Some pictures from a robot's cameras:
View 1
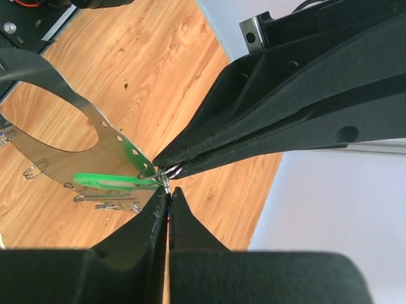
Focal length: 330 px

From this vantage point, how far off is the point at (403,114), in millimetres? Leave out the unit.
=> 133
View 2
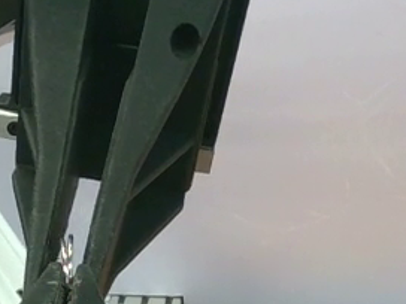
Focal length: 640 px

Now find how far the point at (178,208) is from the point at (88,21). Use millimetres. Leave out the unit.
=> 72
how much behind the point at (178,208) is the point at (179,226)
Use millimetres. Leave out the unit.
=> 549
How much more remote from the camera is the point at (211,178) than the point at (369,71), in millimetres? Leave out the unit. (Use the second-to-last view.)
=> 618
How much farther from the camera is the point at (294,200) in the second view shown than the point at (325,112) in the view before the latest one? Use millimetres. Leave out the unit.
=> 600
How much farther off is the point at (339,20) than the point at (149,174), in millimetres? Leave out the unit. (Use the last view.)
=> 491
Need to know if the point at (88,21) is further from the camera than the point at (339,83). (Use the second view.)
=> no
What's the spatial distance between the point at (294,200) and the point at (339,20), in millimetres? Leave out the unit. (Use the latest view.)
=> 199
